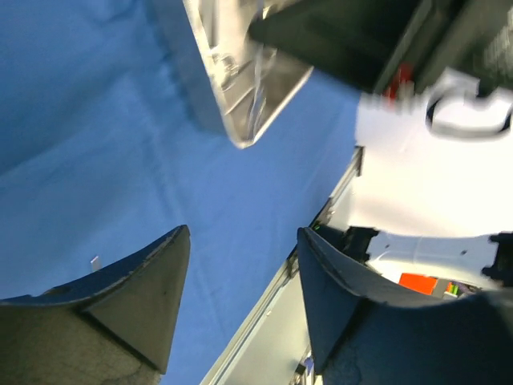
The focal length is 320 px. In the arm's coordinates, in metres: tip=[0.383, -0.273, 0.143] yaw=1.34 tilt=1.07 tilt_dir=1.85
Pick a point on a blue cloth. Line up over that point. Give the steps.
Blue cloth: at (109, 164)
Where the gripper would land: (95, 178)
Gap right in the image ~ 0.012 m
Gap up in the image ~ 0.006 m
Image right, in the arm's axes = (cos(yaw), sin(yaw)) = (cos(1.34), sin(1.34)) = (0.229, 0.973)
Image up, in the arm's axes = (-sin(yaw), cos(yaw)) = (-0.973, 0.229)
Move = gap right * image right + gap up * image up = 0.012 * (0.229, 0.973) + 0.006 * (-0.973, 0.229) = (-0.003, 0.013) m
New position = tip + move = (0.383, -0.273) + (-0.003, 0.013) = (0.380, -0.260) m
Length of the move = sqrt((-0.003)**2 + 0.013**2) = 0.013 m
Lined up to begin with (within 0.02 m)? 0.013 < 0.02, so yes
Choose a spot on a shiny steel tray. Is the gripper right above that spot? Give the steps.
Shiny steel tray: at (239, 83)
Where the gripper would land: (95, 178)
Gap right in the image ~ 0.164 m
Gap up in the image ~ 0.046 m
Image right, in the arm's axes = (cos(yaw), sin(yaw)) = (cos(1.34), sin(1.34)) = (0.229, 0.973)
Image up, in the arm's axes = (-sin(yaw), cos(yaw)) = (-0.973, 0.229)
Move = gap right * image right + gap up * image up = 0.164 * (0.229, 0.973) + 0.046 * (-0.973, 0.229) = (-0.007, 0.170) m
New position = tip + move = (0.383, -0.273) + (-0.007, 0.170) = (0.376, -0.103) m
Length of the move = sqrt((-0.007)**2 + 0.170**2) = 0.170 m
Lined up (within 0.02 m)? 0.170 >= 0.02, so no
